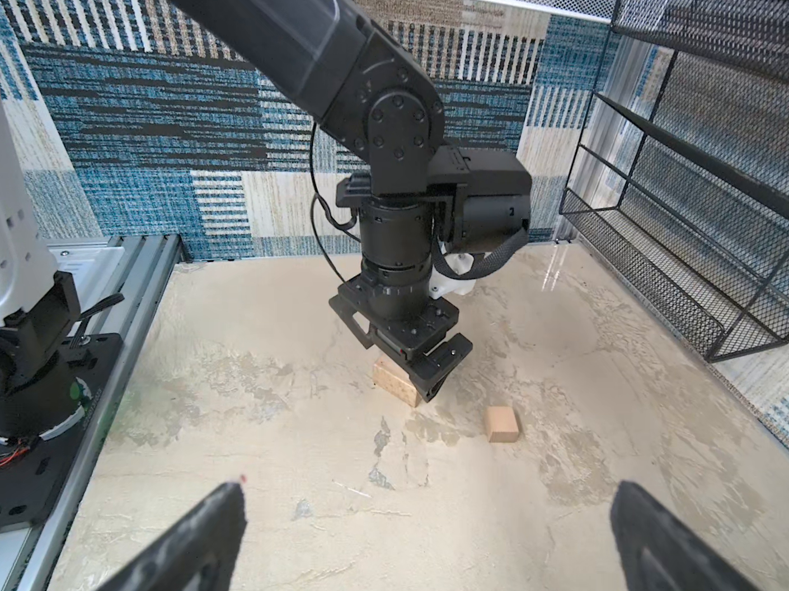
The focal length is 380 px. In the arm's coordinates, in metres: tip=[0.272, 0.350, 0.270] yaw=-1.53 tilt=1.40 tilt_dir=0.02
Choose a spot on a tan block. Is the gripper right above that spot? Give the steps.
Tan block: pixel (388, 375)
Spot straight below the gripper: below the image
Error right in the image ≈ -0.012 m
Error up in the image ≈ 0.240 m
Image right, in the arm's axes = (cos(yaw), sin(yaw)) = (cos(-1.53), sin(-1.53)) = (0.041, -0.999)
Image up, in the arm's axes = (-sin(yaw), cos(yaw)) = (0.999, 0.041)
Move = error right · image right + error up · image up = -0.012 · (0.041, -0.999) + 0.240 · (0.999, 0.041) = (0.239, 0.022) m
Goal = tip + move = (0.272, 0.350) + (0.239, 0.022) = (0.511, 0.372) m
Distance to move = √(0.239² + 0.022²) = 0.240 m
Lined up (within 0.02 m)? 0.240 ≥ 0.02, so no
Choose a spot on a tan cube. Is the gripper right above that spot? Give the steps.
Tan cube: pixel (500, 421)
Spot straight below the gripper: below the image
Error right in the image ≈ 0.108 m
Error up in the image ≈ 0.197 m
Image right, in the arm's axes = (cos(yaw), sin(yaw)) = (cos(-1.53), sin(-1.53)) = (0.041, -0.999)
Image up, in the arm's axes = (-sin(yaw), cos(yaw)) = (0.999, 0.041)
Move = error right · image right + error up · image up = 0.108 · (0.041, -0.999) + 0.197 · (0.999, 0.041) = (0.201, -0.100) m
Goal = tip + move = (0.272, 0.350) + (0.201, -0.100) = (0.473, 0.250) m
Distance to move = √(0.201² + (-0.100)²) = 0.225 m
Lined up (within 0.02 m)? 0.225 ≥ 0.02, so no
